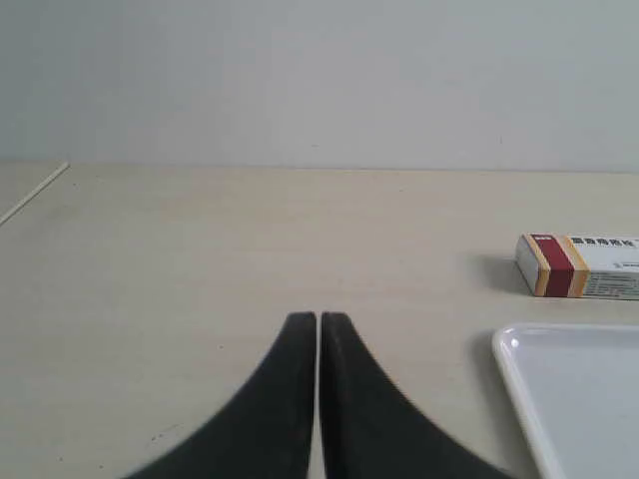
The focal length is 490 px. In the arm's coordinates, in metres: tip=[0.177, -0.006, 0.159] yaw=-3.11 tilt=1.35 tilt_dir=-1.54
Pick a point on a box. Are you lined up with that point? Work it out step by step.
Box: at (580, 265)
Spot straight below the gripper: below the picture
Offset right in the picture ≈ 0.227 m
Offset up in the picture ≈ 0.256 m
Picture right, in the arm's axes = (cos(yaw), sin(yaw)) = (cos(-3.11), sin(-3.11)) = (-1.000, -0.032)
Picture up, in the arm's axes = (-sin(yaw), cos(yaw)) = (0.032, -1.000)
Move = offset right * picture right + offset up * picture up = 0.227 * (-1.000, -0.032) + 0.256 * (0.032, -1.000) = (-0.219, -0.263) m
Goal = tip + move = (0.177, -0.006) + (-0.219, -0.263) = (-0.042, -0.269) m
Length of the move = sqrt((-0.219)^2 + (-0.263)^2) = 0.342 m
Lined up (within 0.02 m)? 0.342 >= 0.02, so no
